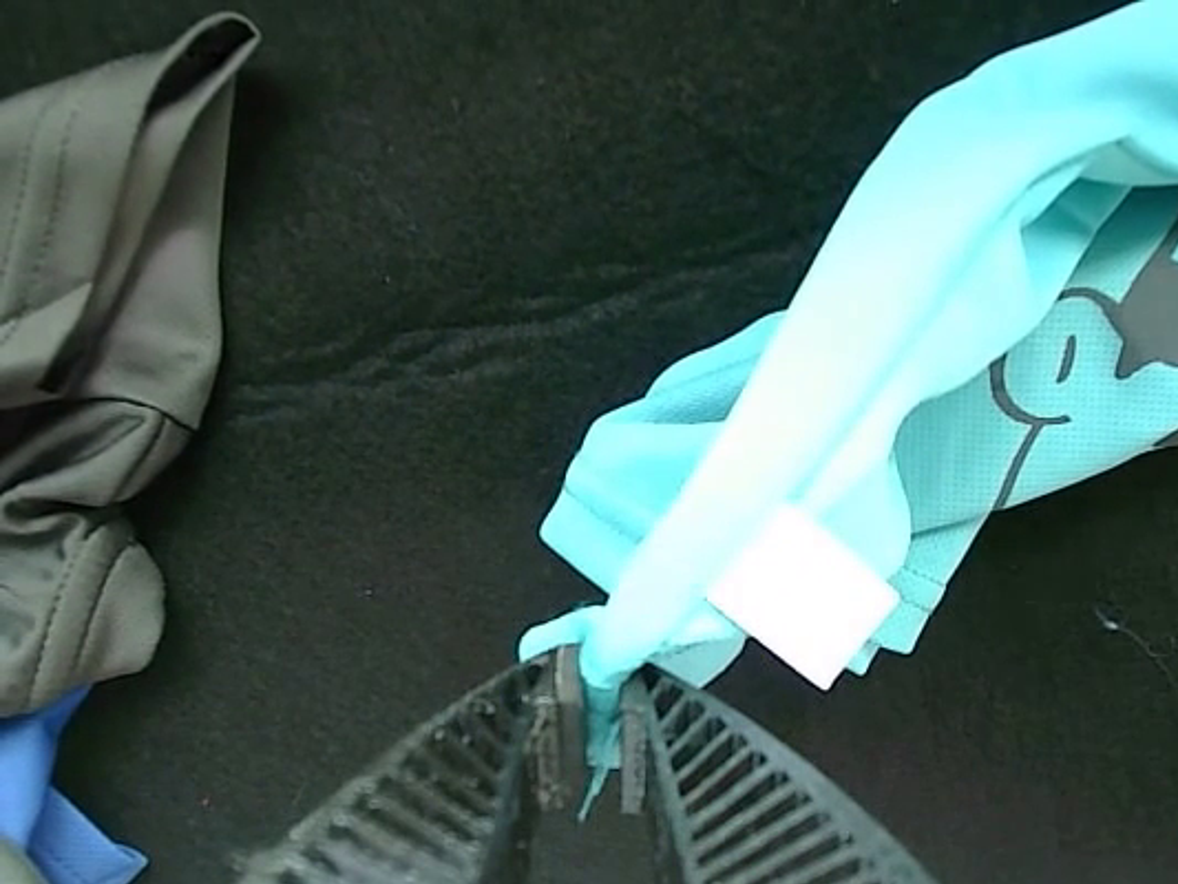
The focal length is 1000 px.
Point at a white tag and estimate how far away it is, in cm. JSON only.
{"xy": [794, 593], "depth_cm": 12.9}
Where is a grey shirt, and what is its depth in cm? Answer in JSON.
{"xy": [89, 334], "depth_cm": 20.5}
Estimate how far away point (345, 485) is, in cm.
22.4
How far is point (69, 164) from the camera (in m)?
0.186
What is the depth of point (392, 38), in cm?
21.2
